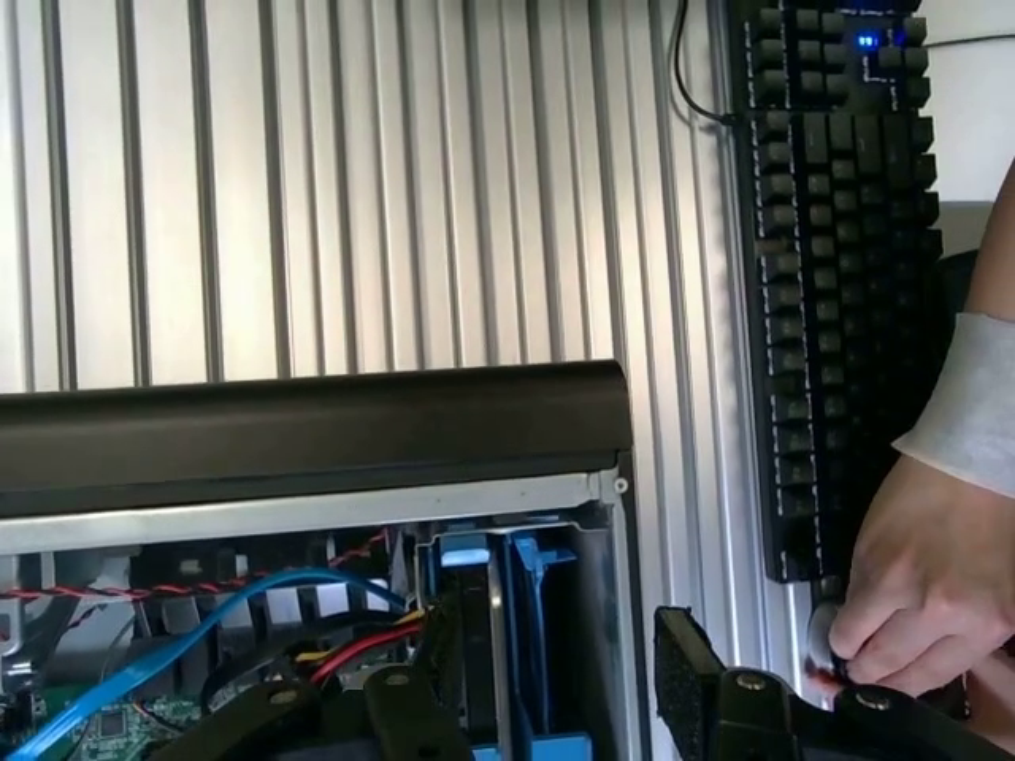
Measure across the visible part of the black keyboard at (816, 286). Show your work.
Real size: about 11.0 cm
Endpoints: (749, 291), (927, 278)
Size in the image = sqrt((927 - 749)^2 + (291 - 278)^2) = 178 px
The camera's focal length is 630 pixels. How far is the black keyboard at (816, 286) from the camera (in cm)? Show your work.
Distance from the camera = focal length * real size / size in the image = 630 * 11.0 / 178 = 38.9 cm
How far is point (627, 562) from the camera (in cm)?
20.9
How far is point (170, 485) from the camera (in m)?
0.19
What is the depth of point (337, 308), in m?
0.37
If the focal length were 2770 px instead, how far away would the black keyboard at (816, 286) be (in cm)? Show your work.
Distance from the camera = focal length * real size / size in the image = 2770 * 11.0 / 178 = 171.2 cm
